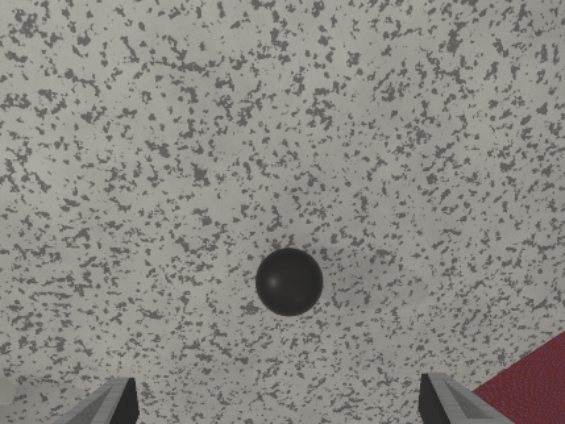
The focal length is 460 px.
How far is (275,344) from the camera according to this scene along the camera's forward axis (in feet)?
0.876

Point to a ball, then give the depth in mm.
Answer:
(289, 282), 211 mm

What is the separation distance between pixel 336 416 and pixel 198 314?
12.3 centimetres

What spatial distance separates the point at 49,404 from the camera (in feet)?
0.873

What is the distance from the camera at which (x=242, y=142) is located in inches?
8.29

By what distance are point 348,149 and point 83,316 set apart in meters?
0.161

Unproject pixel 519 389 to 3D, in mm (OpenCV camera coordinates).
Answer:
(757, 565, 1485)

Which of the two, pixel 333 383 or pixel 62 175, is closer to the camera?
pixel 62 175

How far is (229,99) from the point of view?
201 mm

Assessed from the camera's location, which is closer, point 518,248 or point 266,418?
point 518,248

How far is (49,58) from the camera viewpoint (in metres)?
0.185

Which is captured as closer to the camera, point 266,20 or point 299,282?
point 266,20

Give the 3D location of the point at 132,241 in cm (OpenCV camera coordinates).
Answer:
(-7.4, 1.4, 22.6)

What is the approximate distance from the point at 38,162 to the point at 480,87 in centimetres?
20.2

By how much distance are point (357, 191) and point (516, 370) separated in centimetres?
148.6

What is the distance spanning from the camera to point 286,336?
0.870ft

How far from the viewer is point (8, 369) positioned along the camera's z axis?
0.824ft

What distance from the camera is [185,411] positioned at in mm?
282
